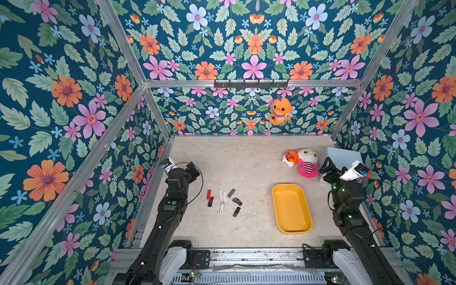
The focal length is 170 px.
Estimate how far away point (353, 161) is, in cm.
64.6
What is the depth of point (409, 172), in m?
0.721
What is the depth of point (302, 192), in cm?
89.1
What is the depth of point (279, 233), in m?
0.825
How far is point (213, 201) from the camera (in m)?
0.928
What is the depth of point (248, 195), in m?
0.954
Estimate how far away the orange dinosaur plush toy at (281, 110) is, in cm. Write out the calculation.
Endpoints: (271, 110), (291, 111)
Real size: about 11.0 cm
Size in the image = sqrt((291 - 271)^2 + (111 - 110)^2) = 20 px
Depth = focal length * real size / size in the image = 170 * 11.0 / 20 = 93.5 cm
